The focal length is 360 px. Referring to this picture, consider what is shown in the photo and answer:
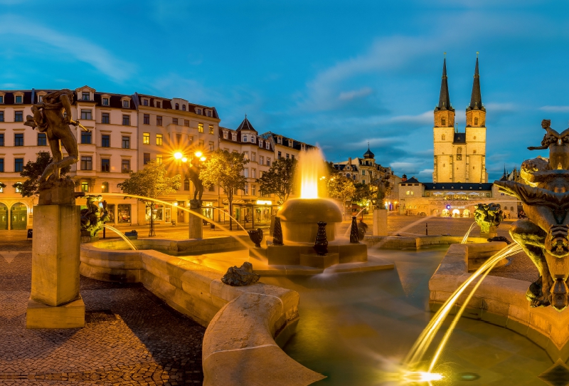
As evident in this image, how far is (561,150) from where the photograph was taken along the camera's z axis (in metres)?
4.77

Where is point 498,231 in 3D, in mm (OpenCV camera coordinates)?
(17877, 3242, 30125)

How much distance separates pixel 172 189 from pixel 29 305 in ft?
126

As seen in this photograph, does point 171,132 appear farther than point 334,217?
Yes

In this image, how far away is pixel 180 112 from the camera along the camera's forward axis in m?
54.0

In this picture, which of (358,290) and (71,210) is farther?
(358,290)

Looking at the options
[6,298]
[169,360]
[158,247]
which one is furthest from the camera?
[158,247]

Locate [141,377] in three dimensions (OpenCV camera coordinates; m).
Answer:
(-1.78, 2.29, 4.48)

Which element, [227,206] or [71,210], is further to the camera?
[227,206]

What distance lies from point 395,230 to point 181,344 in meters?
33.2

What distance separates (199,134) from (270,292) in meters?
52.7

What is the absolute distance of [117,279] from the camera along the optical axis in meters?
10.1

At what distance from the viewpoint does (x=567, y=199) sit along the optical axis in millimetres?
3873

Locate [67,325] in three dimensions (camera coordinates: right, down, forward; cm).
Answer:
(-377, 230, 624)

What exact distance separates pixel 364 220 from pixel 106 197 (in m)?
39.2

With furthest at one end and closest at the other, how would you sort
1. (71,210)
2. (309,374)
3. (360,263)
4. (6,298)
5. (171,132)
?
(171,132), (360,263), (6,298), (71,210), (309,374)

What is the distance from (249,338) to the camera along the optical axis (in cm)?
404

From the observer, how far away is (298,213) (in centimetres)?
1320

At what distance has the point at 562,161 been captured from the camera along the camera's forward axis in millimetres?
4773

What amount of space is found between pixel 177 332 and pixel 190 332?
0.75 feet

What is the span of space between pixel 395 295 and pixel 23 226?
52.6m

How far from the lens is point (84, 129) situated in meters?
7.51

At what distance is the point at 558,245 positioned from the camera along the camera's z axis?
3.64 m
